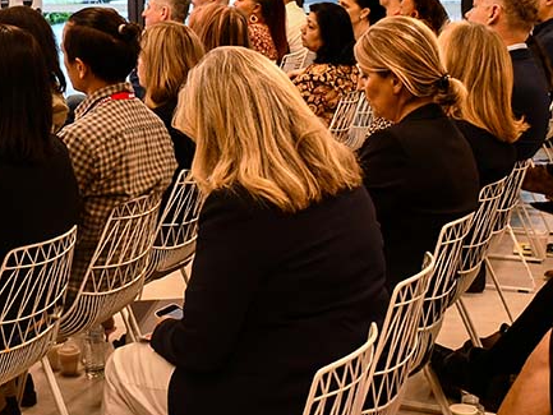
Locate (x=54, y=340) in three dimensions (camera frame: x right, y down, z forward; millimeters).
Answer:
(-607, 362, 3493)

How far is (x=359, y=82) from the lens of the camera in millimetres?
6332

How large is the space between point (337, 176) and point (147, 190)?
1288mm

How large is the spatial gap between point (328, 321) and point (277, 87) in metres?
0.52

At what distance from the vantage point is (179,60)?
474 centimetres

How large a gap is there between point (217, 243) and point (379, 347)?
384 mm

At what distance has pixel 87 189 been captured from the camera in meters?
3.76

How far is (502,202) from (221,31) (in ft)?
6.27

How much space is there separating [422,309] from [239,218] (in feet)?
2.46

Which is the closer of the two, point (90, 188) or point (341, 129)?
point (90, 188)

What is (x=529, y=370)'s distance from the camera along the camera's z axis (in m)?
2.91

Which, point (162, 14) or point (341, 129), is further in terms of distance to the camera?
point (162, 14)

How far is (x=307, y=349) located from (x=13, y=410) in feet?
4.94

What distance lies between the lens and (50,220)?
3.33 m

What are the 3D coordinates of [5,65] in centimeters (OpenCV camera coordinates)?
(-69, -36, 322)

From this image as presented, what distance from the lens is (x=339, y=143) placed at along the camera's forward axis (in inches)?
111

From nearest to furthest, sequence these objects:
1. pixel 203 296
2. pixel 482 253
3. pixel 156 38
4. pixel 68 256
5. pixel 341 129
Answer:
pixel 203 296 → pixel 68 256 → pixel 482 253 → pixel 156 38 → pixel 341 129

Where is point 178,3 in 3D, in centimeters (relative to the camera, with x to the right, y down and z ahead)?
(-58, -120, 741)

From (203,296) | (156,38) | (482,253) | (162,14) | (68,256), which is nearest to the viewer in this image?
(203,296)

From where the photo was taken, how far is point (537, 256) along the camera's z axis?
20.5ft

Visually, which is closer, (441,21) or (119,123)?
(119,123)

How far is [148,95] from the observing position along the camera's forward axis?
15.7 ft

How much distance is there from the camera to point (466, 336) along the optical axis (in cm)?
504
